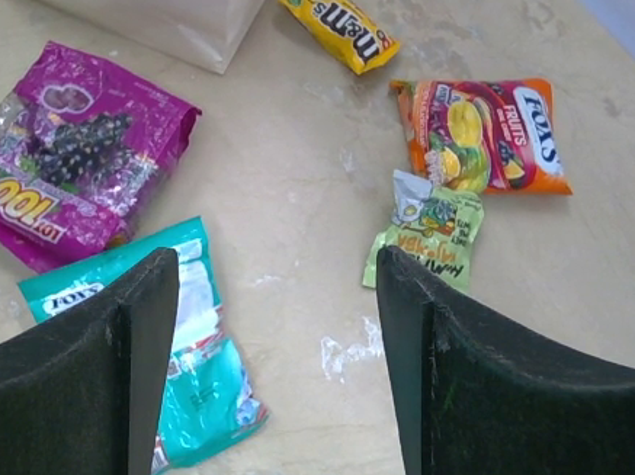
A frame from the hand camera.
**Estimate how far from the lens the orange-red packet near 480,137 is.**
Approximately 50.2 centimetres

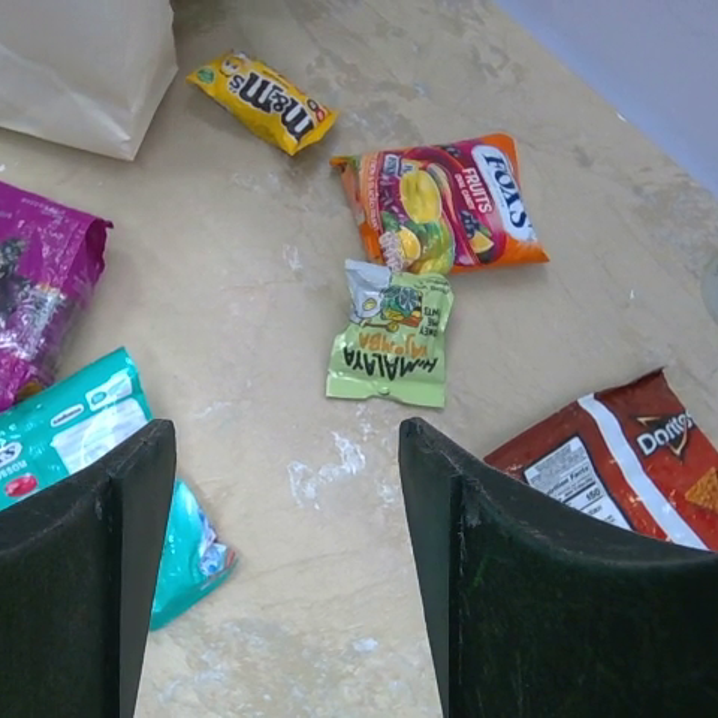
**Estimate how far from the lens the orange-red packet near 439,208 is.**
Approximately 44.9 centimetres

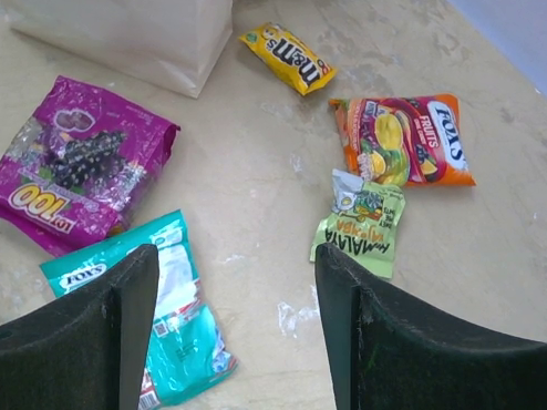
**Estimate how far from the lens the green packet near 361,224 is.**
Approximately 45.8 centimetres

